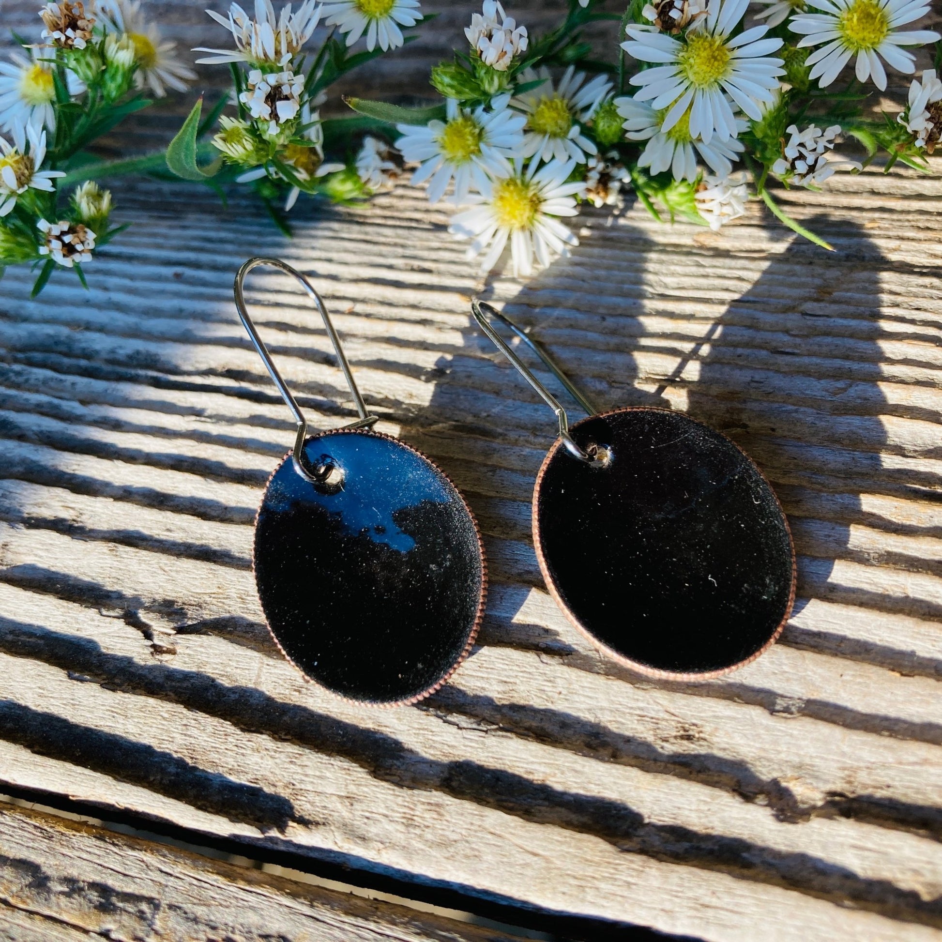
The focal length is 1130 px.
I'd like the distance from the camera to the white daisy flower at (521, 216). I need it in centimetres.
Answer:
11.7 cm
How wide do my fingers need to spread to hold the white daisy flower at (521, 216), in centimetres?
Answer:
1.4 cm
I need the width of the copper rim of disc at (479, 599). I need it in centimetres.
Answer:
2.4 cm
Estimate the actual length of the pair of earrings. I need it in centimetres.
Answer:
4.6 cm
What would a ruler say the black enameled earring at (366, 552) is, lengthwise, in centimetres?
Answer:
4.1 cm
